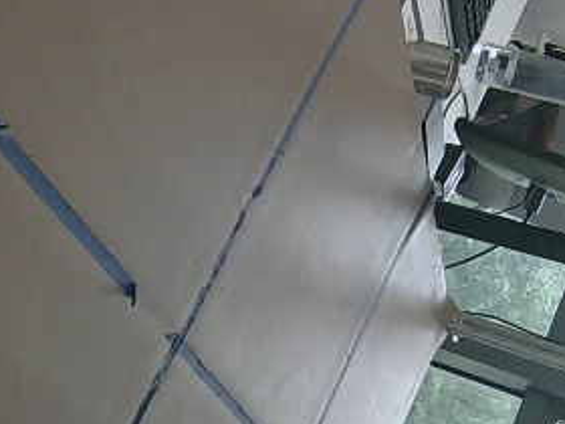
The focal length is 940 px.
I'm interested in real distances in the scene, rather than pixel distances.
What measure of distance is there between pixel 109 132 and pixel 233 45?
13.6 centimetres

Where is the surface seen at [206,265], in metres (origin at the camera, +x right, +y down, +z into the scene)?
(-0.056, 0.040, 0.698)

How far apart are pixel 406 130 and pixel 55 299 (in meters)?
0.578

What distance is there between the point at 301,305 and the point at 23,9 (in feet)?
1.624

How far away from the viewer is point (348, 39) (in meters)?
0.820

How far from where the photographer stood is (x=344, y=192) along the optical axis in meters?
0.914

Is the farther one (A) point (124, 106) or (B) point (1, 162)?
(A) point (124, 106)

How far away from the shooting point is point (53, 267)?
0.531 metres

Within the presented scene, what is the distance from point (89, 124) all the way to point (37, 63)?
58 millimetres

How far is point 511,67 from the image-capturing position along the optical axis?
5.356ft

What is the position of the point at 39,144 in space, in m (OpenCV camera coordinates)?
(-0.125, -0.034, 0.494)

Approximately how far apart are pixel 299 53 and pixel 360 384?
54.0cm

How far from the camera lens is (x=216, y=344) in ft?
2.458

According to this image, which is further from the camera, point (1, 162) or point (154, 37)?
point (154, 37)

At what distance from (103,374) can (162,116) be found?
170 mm

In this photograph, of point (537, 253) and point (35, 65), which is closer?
point (35, 65)

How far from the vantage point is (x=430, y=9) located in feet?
4.143

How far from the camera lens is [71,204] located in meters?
0.532

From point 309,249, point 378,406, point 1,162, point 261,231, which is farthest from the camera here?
point 378,406

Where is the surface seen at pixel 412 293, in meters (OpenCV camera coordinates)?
(0.175, 0.110, 1.255)

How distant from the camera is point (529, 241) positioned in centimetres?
128.2

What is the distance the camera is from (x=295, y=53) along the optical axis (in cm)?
73.5

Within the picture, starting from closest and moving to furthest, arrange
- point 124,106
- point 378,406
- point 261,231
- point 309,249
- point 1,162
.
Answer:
point 1,162
point 124,106
point 261,231
point 309,249
point 378,406
